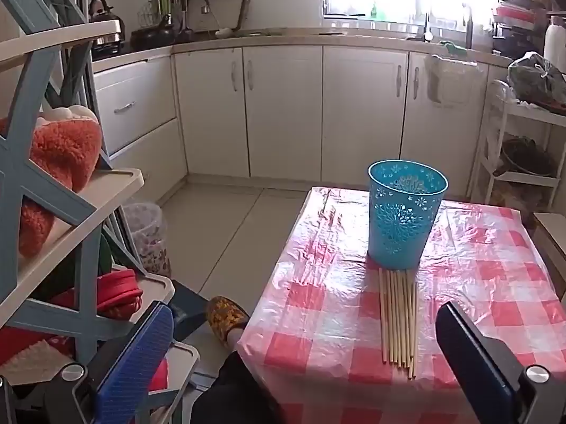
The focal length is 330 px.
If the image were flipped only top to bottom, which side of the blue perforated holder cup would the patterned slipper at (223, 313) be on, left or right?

left

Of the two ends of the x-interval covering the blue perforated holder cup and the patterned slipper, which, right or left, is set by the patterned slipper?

left

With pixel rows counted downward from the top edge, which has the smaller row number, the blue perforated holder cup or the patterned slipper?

the blue perforated holder cup

